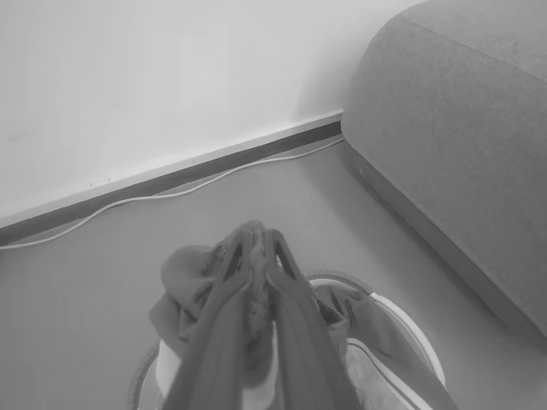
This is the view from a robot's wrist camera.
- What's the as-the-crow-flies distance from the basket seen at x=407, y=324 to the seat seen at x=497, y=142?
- Approximately 23.1 cm
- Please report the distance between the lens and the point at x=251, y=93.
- Approximately 57.4 cm
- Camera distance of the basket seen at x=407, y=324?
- Approximately 28.1 cm
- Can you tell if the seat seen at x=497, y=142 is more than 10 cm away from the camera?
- Yes
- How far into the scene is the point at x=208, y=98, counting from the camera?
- Approximately 54.0 cm
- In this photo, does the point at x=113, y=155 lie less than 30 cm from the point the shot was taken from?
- No
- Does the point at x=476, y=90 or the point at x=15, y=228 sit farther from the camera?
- The point at x=15, y=228
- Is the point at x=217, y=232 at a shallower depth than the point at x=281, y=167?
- Yes
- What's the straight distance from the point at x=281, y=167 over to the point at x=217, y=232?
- Approximately 23.5 cm
